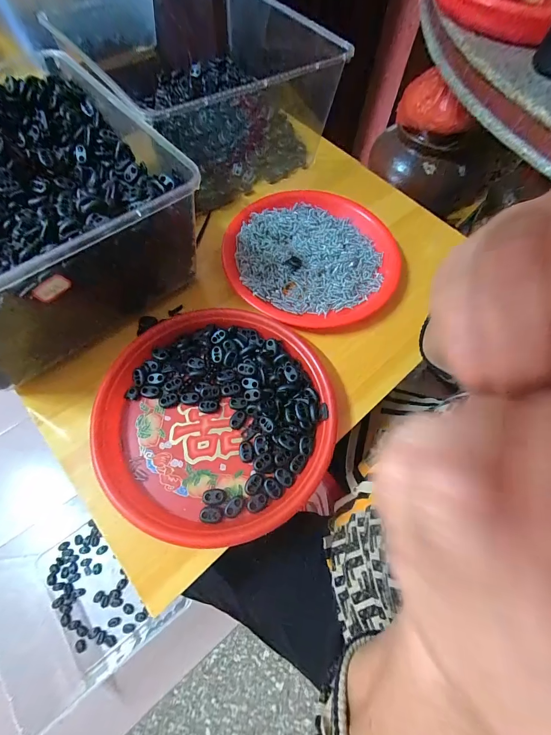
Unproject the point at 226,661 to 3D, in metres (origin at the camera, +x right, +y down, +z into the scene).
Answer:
(-0.102, 0.614, 0.658)

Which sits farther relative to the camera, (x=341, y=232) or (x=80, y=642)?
(x=80, y=642)

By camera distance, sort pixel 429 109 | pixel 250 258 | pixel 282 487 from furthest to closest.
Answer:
pixel 429 109 → pixel 250 258 → pixel 282 487

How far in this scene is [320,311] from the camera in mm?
398

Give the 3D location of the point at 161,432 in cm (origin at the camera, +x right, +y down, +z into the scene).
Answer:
(-12.0, 6.8, 33.0)

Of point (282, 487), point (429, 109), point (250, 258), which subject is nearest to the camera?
point (282, 487)

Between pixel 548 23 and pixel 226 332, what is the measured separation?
0.967 meters

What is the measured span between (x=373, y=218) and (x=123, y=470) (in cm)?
45.1

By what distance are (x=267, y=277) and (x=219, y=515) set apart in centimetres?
28.3

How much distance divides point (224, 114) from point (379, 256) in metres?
0.329

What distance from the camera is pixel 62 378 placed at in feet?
1.124

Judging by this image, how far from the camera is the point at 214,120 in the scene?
47.6 cm

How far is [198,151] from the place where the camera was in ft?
1.584

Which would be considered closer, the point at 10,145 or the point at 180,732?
the point at 10,145

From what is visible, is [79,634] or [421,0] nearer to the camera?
[79,634]

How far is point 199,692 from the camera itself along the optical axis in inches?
24.94

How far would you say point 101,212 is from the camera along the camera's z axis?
0.936ft

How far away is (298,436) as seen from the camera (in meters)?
0.321

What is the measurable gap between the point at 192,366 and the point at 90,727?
0.784m

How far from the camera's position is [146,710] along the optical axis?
2.044 ft

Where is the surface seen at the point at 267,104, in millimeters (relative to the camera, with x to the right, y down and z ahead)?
(-15, -463, 554)

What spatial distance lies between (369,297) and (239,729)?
84.9cm

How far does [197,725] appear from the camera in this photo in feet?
2.024
